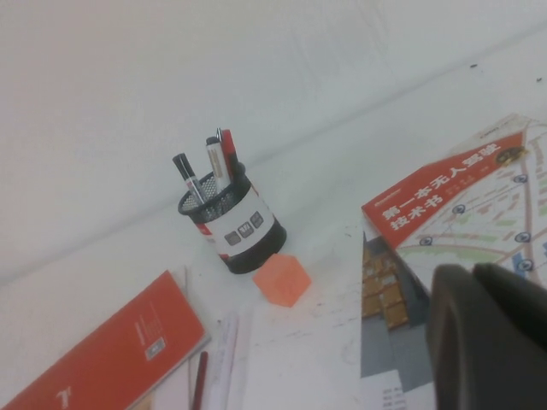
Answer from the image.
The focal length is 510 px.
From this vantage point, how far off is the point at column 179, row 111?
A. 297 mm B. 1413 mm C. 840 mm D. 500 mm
C. 840 mm

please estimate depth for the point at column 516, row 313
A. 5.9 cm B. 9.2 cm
B. 9.2 cm

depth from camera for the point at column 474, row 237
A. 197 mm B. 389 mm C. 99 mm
B. 389 mm

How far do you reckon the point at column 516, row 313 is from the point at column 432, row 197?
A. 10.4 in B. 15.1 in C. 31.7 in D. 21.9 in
B. 15.1 in

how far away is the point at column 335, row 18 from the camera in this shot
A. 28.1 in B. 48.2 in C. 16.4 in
A. 28.1 in

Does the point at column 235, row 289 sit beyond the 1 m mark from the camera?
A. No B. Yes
A. No

